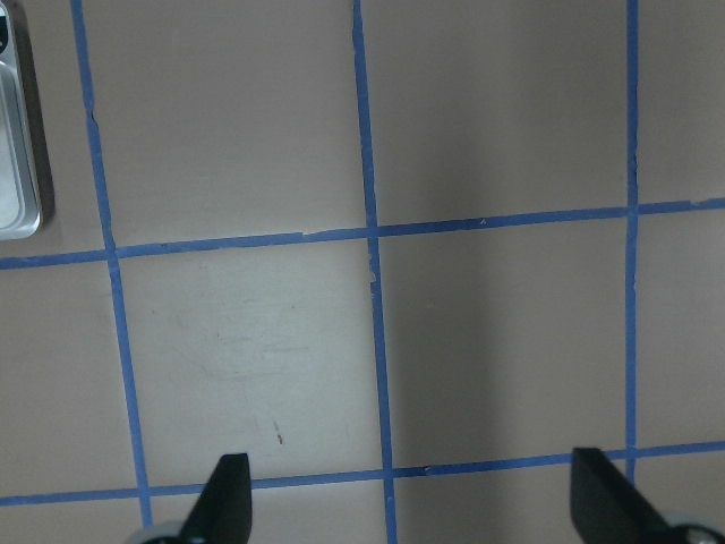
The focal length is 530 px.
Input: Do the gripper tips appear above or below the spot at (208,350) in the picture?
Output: below
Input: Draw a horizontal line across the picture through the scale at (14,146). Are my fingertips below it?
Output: yes
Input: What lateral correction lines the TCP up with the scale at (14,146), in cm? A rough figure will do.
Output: left 31 cm
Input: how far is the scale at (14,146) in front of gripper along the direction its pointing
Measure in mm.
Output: roughly 290 mm
